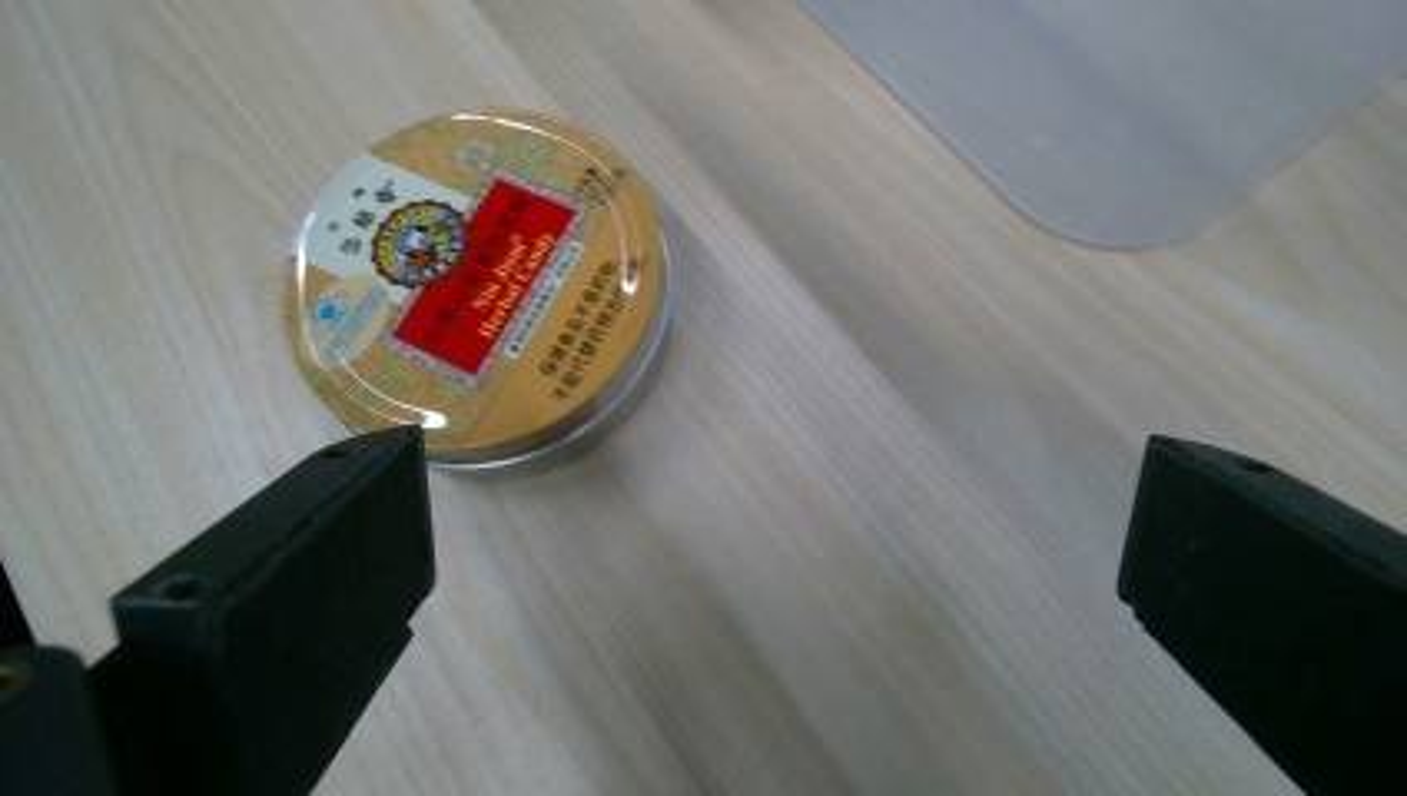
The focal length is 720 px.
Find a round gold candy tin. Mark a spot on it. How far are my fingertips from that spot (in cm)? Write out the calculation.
Where the fingertips would meet: at (759, 439), depth ≈ 11.2 cm
Round gold candy tin: at (476, 286), depth ≈ 12.9 cm
Forward = object depth - fingertip depth = 12.9 - 11.2 = 1.7 cm
Right of the fingertips ≈ -4.9 cm
Down from the fingertips ≈ -2.6 cm
Straight-line distance = √(forward² + right² + down²) = √(1.7² + (-4.9)² + (-2.6)²) = 5.8 cm
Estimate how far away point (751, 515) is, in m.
0.138
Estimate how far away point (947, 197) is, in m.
0.157
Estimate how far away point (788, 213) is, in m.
0.157
